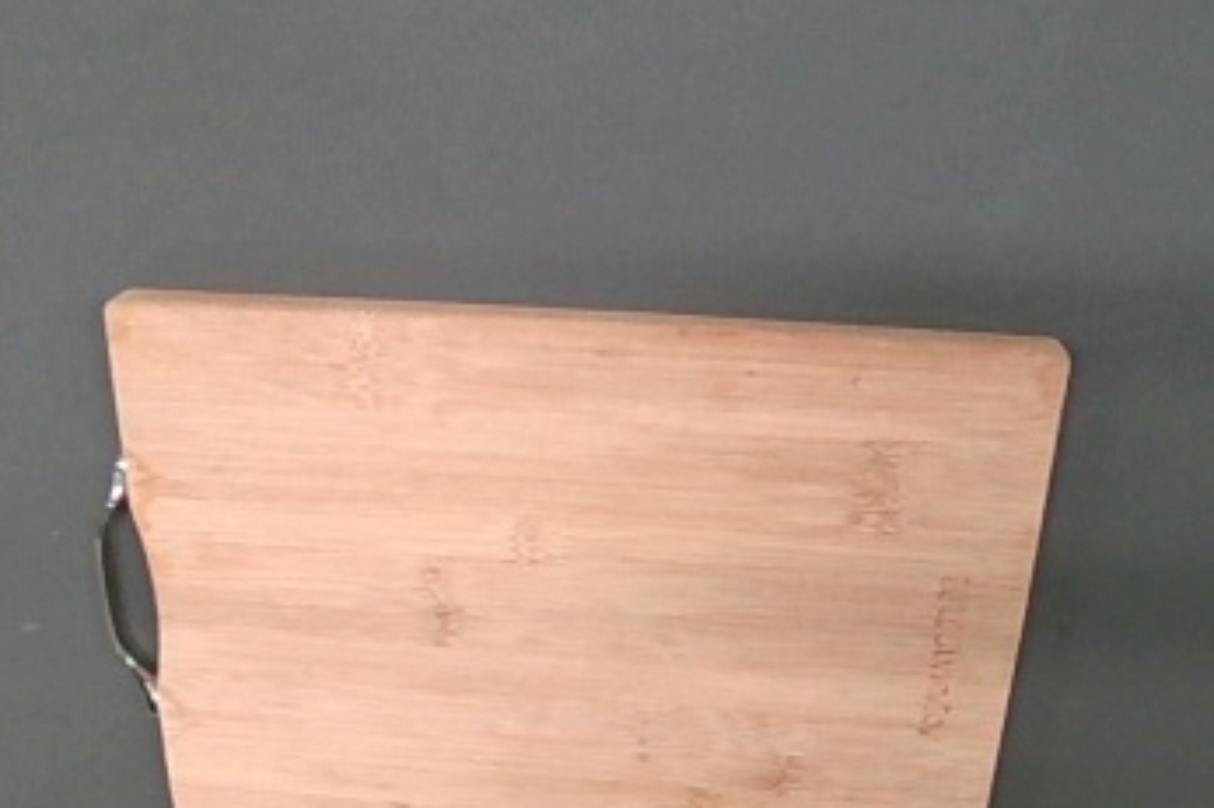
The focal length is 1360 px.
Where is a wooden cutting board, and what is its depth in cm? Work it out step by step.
Position in the image: (537, 592)
Edge pixels: (152, 570), (1018, 628)
Size in pixels = sqrt((1018 - 152)**2 + (628 - 570)**2) = 868 px
Real size ~ 32.3 cm
Distance = focal length * real size / size in pixels = 1360 * 32.3 / 868 = 50.6 cm
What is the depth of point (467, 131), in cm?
44.5
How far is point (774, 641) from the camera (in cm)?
50.1
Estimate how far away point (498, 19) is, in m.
0.43
